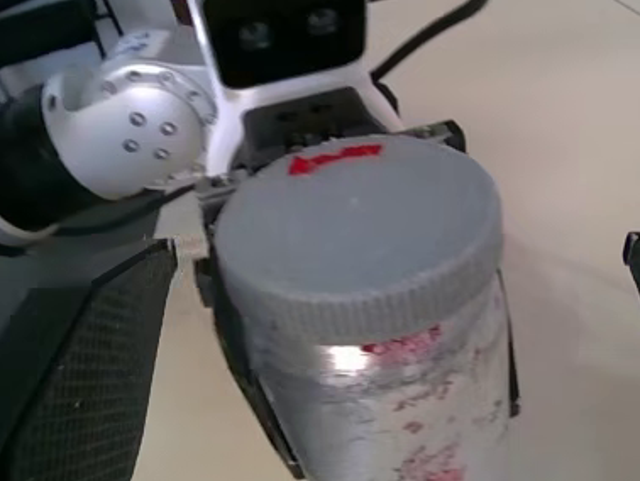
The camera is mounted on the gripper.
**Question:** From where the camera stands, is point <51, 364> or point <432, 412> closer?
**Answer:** Point <51, 364>

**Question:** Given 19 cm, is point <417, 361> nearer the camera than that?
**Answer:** Yes

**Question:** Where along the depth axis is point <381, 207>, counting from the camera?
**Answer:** Roughly 11.5 cm

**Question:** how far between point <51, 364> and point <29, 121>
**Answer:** Roughly 23.8 cm

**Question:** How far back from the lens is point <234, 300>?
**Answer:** Roughly 11.5 cm

